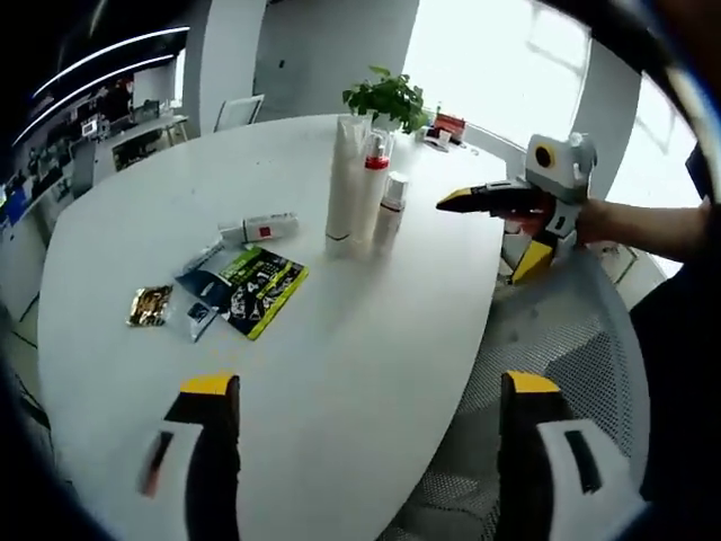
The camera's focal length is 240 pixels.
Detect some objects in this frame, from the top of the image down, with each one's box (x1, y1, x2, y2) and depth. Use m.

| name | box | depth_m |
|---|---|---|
| green potted plant | [342, 65, 428, 134] | 0.801 |
| gray mesh chair | [214, 95, 265, 132] | 0.903 |
| white squeeze tube | [326, 115, 371, 257] | 0.218 |
| white bottle with red cap | [351, 132, 390, 251] | 0.296 |
| small white bottle | [373, 171, 409, 252] | 0.287 |
| small white bottle | [219, 213, 299, 246] | 0.311 |
| black and green packet | [176, 243, 308, 340] | 0.259 |
| clear plastic bag | [163, 286, 216, 343] | 0.215 |

